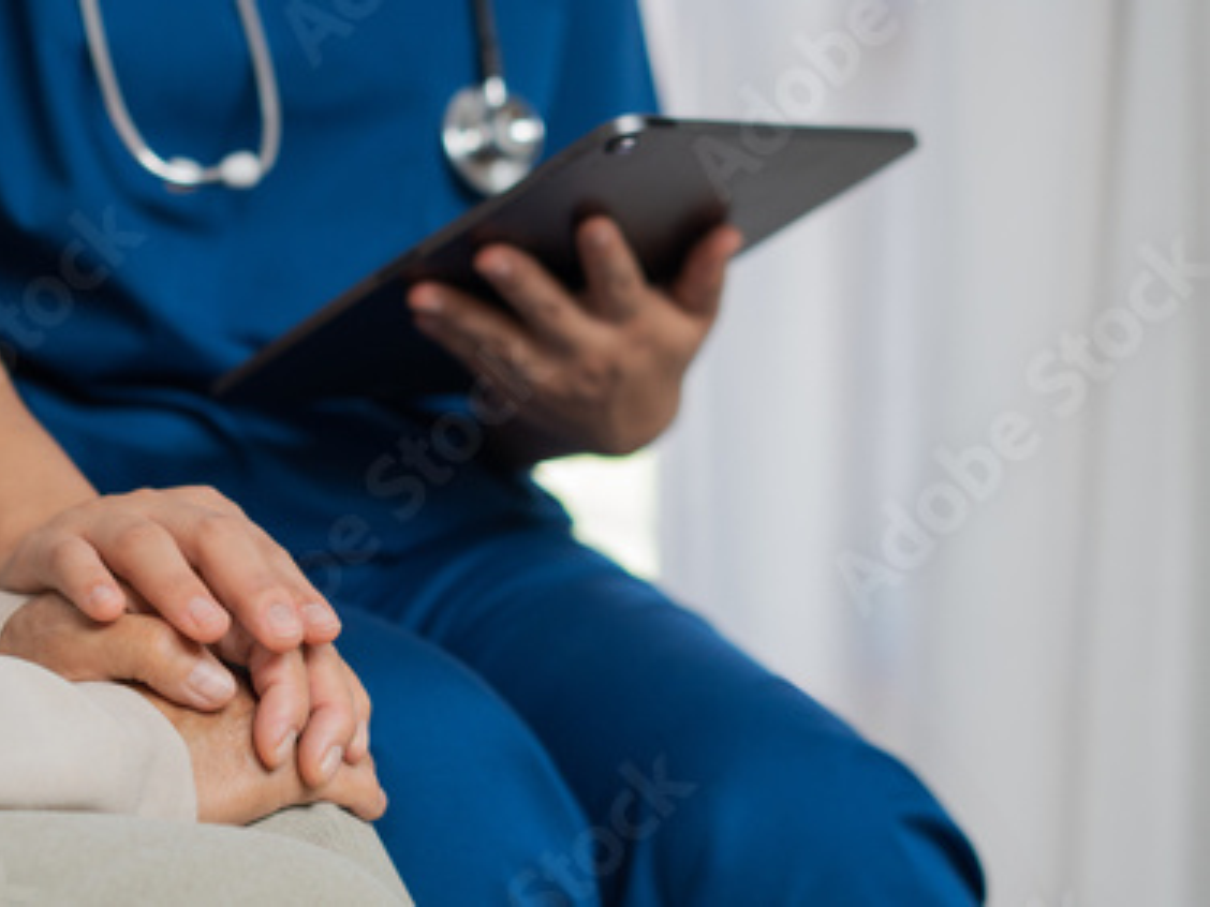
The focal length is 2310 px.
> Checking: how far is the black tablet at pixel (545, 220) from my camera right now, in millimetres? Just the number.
782
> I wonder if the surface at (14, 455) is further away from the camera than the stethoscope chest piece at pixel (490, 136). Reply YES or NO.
NO.
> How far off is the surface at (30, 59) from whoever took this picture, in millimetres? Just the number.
877
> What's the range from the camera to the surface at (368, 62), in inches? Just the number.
36.2
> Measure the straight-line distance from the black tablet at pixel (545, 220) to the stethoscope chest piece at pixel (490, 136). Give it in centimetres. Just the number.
16.7
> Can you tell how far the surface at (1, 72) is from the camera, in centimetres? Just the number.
87.3
